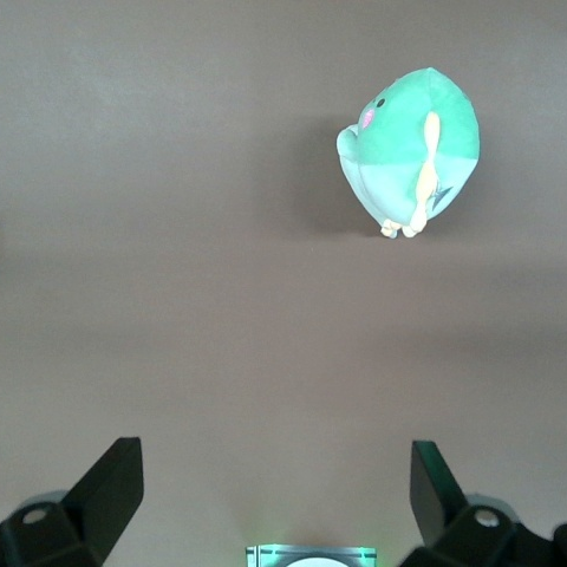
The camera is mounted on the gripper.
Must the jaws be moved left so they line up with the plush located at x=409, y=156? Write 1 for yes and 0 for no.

0

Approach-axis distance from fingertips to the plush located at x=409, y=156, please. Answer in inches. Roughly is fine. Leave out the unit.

8

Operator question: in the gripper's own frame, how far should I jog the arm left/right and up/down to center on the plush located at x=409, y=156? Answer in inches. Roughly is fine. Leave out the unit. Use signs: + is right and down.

4, -5

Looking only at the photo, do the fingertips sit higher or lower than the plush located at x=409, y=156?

lower

